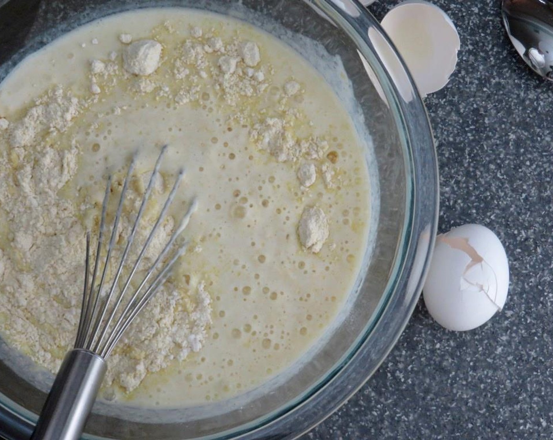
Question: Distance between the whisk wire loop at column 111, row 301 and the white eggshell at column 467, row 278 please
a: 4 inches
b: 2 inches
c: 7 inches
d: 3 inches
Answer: c

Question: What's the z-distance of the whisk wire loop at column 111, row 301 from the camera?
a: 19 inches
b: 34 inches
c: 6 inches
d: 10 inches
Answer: a

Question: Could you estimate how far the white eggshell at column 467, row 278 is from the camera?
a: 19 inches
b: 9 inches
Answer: a

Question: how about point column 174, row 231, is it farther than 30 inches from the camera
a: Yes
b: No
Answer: b

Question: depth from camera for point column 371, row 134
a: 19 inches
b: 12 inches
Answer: a

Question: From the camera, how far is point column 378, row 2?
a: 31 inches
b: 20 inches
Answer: b

